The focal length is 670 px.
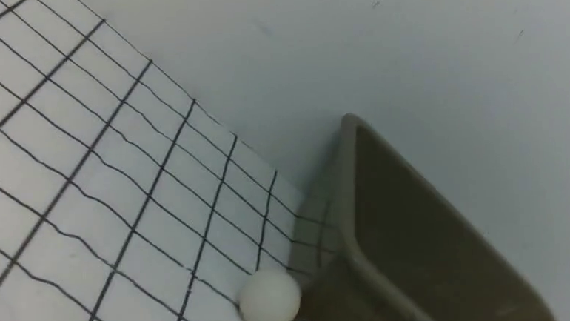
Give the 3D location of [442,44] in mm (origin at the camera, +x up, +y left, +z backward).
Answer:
(92, -125, -533)

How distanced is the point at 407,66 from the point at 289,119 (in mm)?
112

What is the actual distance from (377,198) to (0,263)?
325mm

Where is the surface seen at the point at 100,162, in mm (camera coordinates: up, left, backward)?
(-2, 119, -438)

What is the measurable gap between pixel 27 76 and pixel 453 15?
31.2 centimetres

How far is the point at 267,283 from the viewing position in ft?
1.41

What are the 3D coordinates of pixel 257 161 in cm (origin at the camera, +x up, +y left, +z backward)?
(-0.1, 2.5, -60.8)

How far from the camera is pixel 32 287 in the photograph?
0.33m

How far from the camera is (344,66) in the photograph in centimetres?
55.4

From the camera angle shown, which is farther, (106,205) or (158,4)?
(158,4)

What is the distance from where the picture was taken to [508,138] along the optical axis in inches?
22.13

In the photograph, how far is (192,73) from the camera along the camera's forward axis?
58.1 cm

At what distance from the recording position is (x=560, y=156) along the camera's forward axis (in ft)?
1.85

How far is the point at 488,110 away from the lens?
1.814 ft

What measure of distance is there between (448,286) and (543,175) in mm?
131

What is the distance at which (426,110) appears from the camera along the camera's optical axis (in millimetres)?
561

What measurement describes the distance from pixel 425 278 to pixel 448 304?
39mm

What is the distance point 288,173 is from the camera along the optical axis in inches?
24.16

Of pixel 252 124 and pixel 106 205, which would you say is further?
pixel 252 124

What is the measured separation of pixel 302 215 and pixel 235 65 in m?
0.14

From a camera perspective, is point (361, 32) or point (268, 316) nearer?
point (268, 316)
